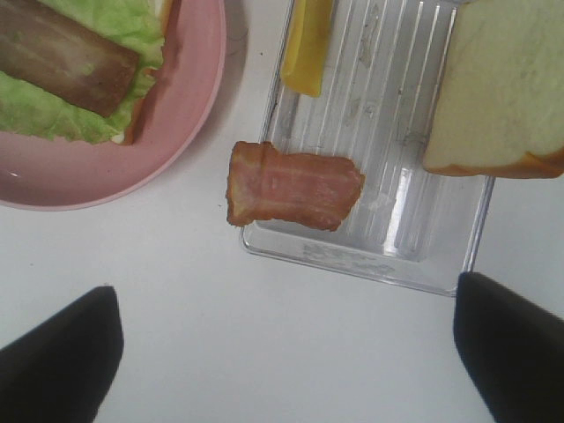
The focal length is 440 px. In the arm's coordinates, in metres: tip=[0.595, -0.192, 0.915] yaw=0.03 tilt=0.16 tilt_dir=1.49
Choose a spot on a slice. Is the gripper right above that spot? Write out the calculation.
Slice: pixel (498, 125)
Spot straight below the gripper: (271, 196)
Error right in the picture ≈ 0.106 m
Error up in the picture ≈ 0.047 m
Picture right, in the arm's axes = (cos(yaw), sin(yaw)) = (cos(0.03), sin(0.03)) = (1.000, 0.030)
Picture up, in the arm's axes = (-sin(yaw), cos(yaw)) = (-0.030, 1.000)
Move = error right × picture right + error up × picture up = 0.106 × (1.000, 0.030) + 0.047 × (-0.030, 1.000) = (0.105, 0.050) m
New position = tip + move = (0.595, -0.192) + (0.105, 0.050) = (0.700, -0.142) m
Distance to move = √(0.105² + 0.050²) = 0.116 m
Lined up (within 0.02 m)? 0.116 ≥ 0.02, so no
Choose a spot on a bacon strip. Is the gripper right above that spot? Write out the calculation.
Bacon strip: pixel (310, 189)
Spot straight below the gripper: (271, 196)
Error right in the picture ≈ 0.024 m
Error up in the picture ≈ 0.003 m
Picture right, in the arm's axes = (cos(yaw), sin(yaw)) = (cos(0.03), sin(0.03)) = (1.000, 0.030)
Picture up, in the arm's axes = (-sin(yaw), cos(yaw)) = (-0.030, 1.000)
Move = error right × picture right + error up × picture up = 0.024 × (1.000, 0.030) + 0.003 × (-0.030, 1.000) = (0.024, 0.004) m
New position = tip + move = (0.595, -0.192) + (0.024, 0.004) = (0.619, -0.188) m
Distance to move = √(0.024² + 0.004²) = 0.024 m
Lined up (within 0.02 m)? 0.024 ≥ 0.02, so no
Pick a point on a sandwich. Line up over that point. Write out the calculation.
Sandwich: pixel (81, 61)
Spot straight below the gripper: (271, 196)
Error right in the picture ≈ -0.110 m
Error up in the picture ≈ 0.077 m
Picture right, in the arm's axes = (cos(yaw), sin(yaw)) = (cos(0.03), sin(0.03)) = (1.000, 0.030)
Picture up, in the arm's axes = (-sin(yaw), cos(yaw)) = (-0.030, 1.000)
Move = error right × picture right + error up × picture up = -0.110 × (1.000, 0.030) + 0.077 × (-0.030, 1.000) = (-0.112, 0.074) m
New position = tip + move = (0.595, -0.192) + (-0.112, 0.074) = (0.483, -0.118) m
Distance to move = √((-0.112)² + 0.074²) = 0.134 m
Lined up before the move (within 0.02 m)? 0.134 ≥ 0.02, so no
